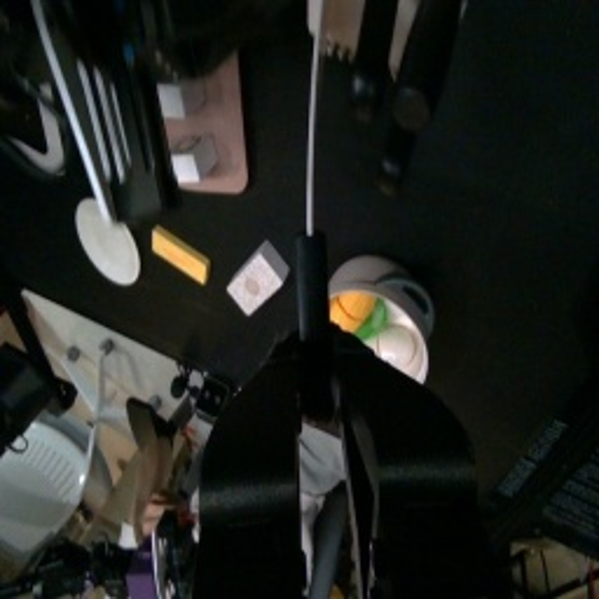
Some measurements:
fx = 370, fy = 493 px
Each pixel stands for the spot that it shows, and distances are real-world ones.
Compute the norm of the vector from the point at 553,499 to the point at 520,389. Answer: 133mm
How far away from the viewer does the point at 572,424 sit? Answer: 353mm
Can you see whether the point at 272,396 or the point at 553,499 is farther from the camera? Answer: the point at 553,499
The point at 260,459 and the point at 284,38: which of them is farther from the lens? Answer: the point at 284,38
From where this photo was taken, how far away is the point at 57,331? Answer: 2627mm
